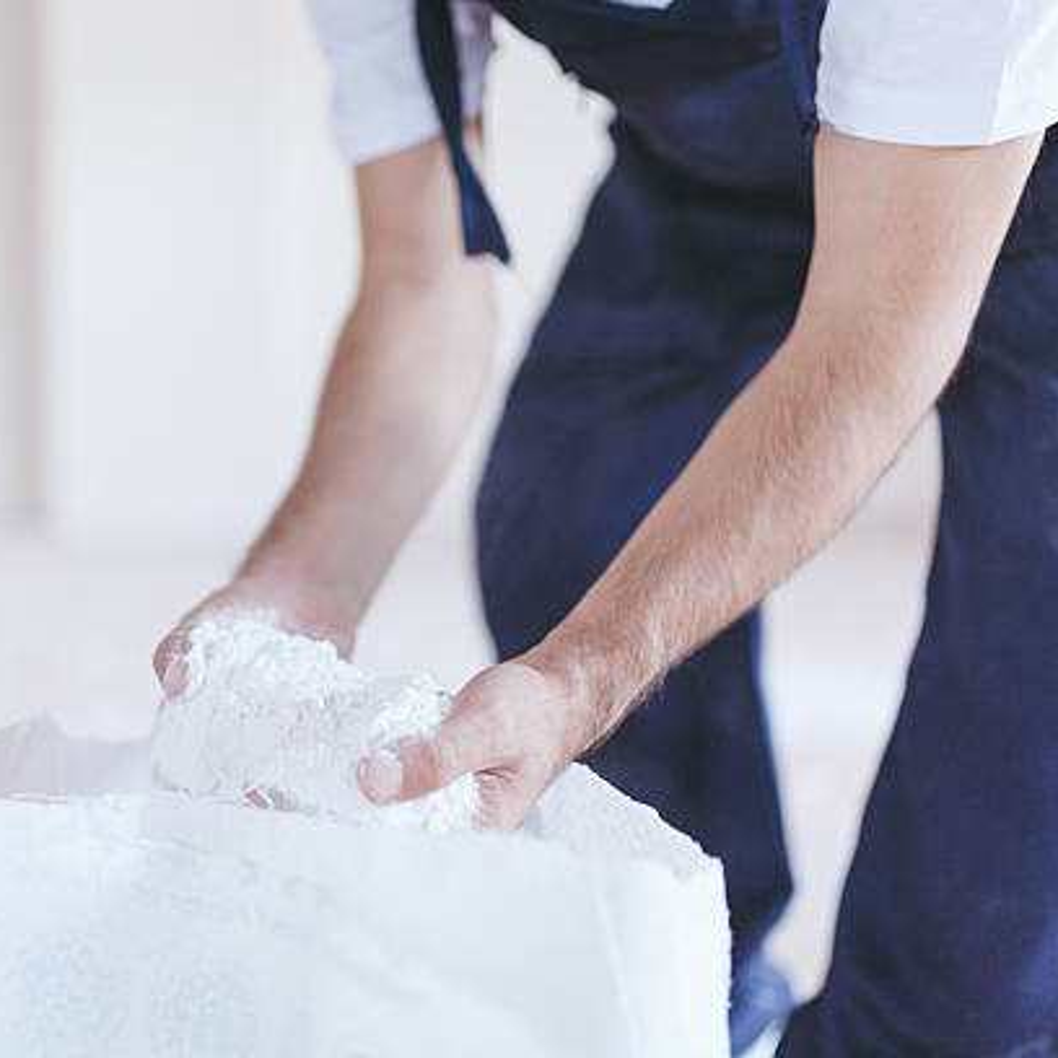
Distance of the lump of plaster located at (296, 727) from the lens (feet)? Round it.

4 ft

